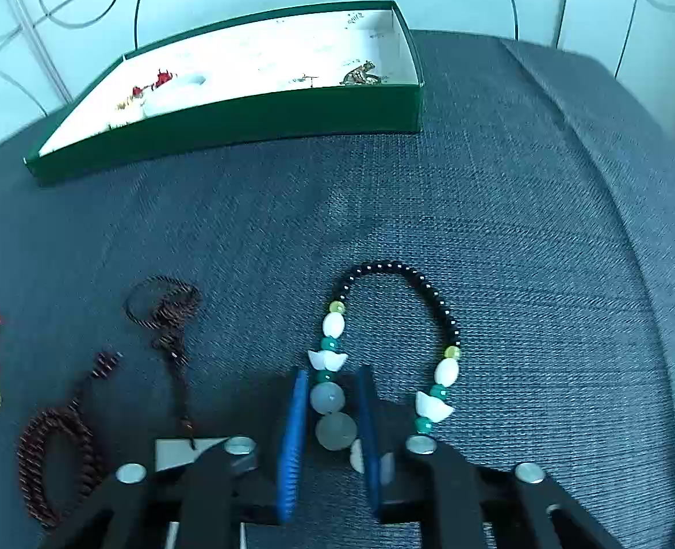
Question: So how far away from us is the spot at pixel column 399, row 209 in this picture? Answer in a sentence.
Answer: That's 17.0 centimetres.

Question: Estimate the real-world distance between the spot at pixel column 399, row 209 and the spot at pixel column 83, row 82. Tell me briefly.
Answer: Close to 53.3 centimetres.

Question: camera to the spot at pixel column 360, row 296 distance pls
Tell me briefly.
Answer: Approximately 14.7 centimetres.

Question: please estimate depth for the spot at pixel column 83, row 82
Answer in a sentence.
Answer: That's 37.6 centimetres.

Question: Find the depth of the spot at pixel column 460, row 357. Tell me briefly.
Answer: Roughly 12.8 centimetres.

